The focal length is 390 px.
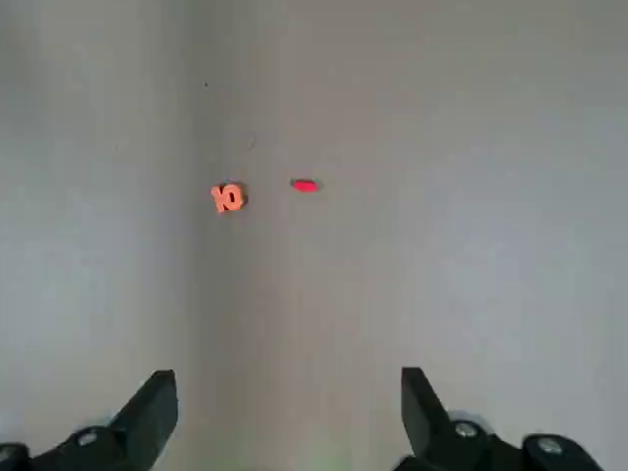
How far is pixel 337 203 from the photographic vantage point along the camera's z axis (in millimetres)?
557

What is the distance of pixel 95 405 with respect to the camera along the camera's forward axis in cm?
61.3

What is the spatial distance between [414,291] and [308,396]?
9.36 inches

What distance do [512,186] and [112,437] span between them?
58.0cm

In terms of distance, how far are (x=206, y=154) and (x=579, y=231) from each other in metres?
0.554

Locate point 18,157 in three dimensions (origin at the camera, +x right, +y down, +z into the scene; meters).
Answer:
(-0.418, -0.110, 0.540)

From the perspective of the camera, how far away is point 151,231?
1.844ft

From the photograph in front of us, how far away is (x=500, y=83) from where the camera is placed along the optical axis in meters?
0.526

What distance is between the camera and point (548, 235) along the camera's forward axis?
22.29 inches

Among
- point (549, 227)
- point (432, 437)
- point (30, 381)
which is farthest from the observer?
point (30, 381)

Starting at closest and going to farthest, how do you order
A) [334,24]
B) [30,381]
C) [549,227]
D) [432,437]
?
1. [432,437]
2. [334,24]
3. [549,227]
4. [30,381]

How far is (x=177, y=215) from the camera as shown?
55.8 cm

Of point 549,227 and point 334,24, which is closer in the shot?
point 334,24

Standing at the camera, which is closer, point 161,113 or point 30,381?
point 161,113

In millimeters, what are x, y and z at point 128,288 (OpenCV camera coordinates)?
(-279, 80, 577)

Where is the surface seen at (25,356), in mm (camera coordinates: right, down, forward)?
(-451, 190, 597)

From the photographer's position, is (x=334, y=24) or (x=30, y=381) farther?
(x=30, y=381)

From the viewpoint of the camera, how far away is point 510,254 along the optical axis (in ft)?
1.875

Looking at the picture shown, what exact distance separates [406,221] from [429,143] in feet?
0.374

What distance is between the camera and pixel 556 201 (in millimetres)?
557

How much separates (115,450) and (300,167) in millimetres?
479

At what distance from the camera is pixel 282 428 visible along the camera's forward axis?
0.623 metres

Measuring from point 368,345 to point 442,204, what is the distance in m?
0.241
